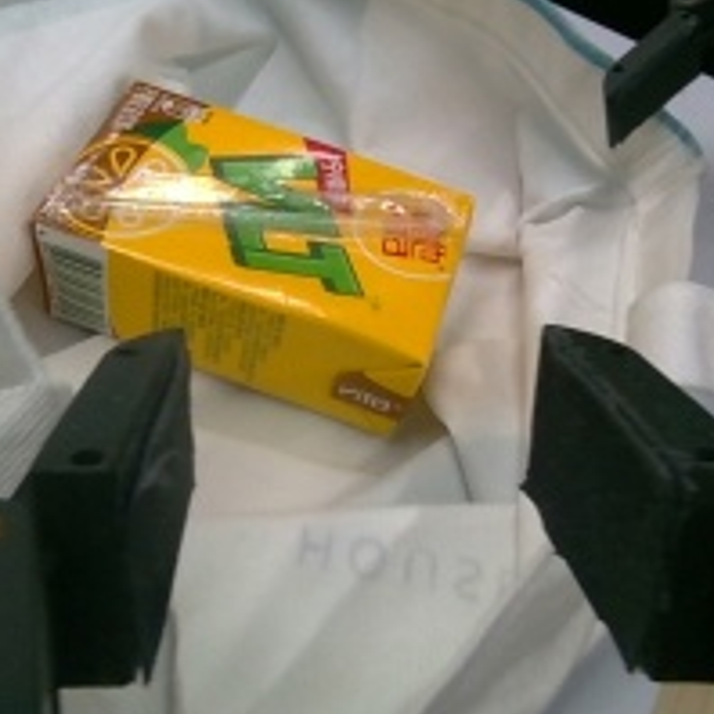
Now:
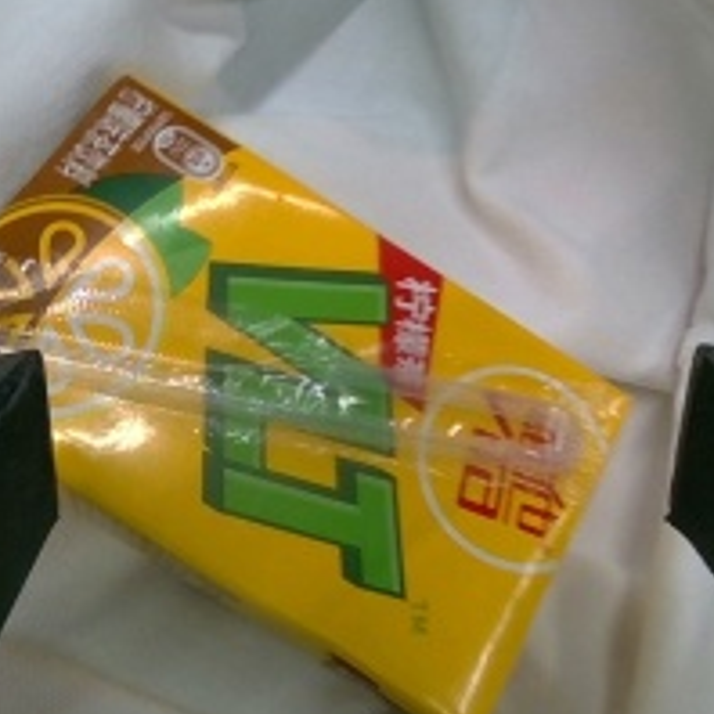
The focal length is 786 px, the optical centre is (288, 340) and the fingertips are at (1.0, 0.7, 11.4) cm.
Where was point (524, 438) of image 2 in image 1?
[414, 220]
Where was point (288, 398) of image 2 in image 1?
[270, 214]
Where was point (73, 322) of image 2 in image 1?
[139, 191]
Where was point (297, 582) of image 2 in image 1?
[298, 295]
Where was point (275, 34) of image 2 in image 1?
[214, 89]
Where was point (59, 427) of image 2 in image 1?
[144, 240]
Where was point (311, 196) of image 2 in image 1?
[259, 122]
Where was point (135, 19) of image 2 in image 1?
[137, 55]
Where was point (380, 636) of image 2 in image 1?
[353, 314]
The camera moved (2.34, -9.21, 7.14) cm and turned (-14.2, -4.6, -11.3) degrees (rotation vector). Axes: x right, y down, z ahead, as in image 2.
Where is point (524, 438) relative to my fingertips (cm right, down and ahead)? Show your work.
Match in image 1: (414, 220)
Lens distortion: small
Without the rotation = (414, 220) rotated by (14.2, 4.6, 11.3) degrees = (534, 42)
Shift in y = 42 - 438 = -396 px
Pixels from centre = 42 - 340 = -298 px
Depth = (focal length × move down - pixels from centre × move ahead) / shift = (786 × (-9.21) - (-298) × 7.14) / (-396) = (-7239.06 - (-2127.72)) / (-396) = -5111.34 / (-396) = 12.9 cm
Right of the camera = (x - centre x) × depth / focal length = (524 - 288) × 12.9 / 786 = 3.9 cm
Down from the camera = (y - centre y) × depth / focal length = (438 - 340) × 12.9 / 786 = 1.6 cm
From the fingertips = (right, down, depth) - fingertips = (3.9, 1.6, 12.9) - (1.0, 0.7, 11.4) = (2.9, 0.9, 1.5) cm
Would the fingertips close on that exact spot? maybe
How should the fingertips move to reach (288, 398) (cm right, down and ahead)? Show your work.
Match in image 1: (270, 214)
Lens distortion: small
Without the rotation = (270, 214) rotated by (14.2, 4.6, 11.3) degrees = (381, 7)
Shift in y = 7 - 398 = -391 px
Pixels from centre = 7 - 340 = -333 px
Depth = (focal length × move down - pixels from centre × move ahead) / shift = (786 × (-9.21) - (-333) × 7.14) / (-391) = (-7239.06 - (-2377.62)) / (-391) = -4861.44 / (-391) = 12.4 cm
Right of the camera = (x - centre x) × depth / focal length = (288 - 288) × 12.4 / 786 = 0.0 cm
Down from the camera = (y - centre y) × depth / focal length = (398 - 340) × 12.4 / 786 = 0.9 cm
From the fingertips = (right, down, depth) - fingertips = (0.0, 0.9, 12.4) - (1.0, 0.7, 11.4) = (-1.0, 0.2, 1.0) cm
Would the fingertips close on that exact spot? maybe
